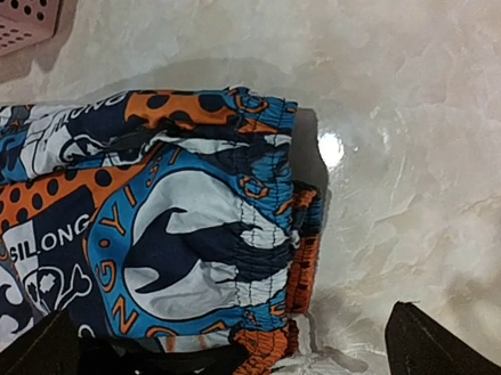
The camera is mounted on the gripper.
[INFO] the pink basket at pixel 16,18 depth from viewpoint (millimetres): 294
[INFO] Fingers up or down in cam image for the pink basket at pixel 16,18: up
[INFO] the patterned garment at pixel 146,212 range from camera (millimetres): 210
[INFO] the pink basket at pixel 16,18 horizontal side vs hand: left
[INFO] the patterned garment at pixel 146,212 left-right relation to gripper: left
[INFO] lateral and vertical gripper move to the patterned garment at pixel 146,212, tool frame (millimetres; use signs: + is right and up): -45, -40
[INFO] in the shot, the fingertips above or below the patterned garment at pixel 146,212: below
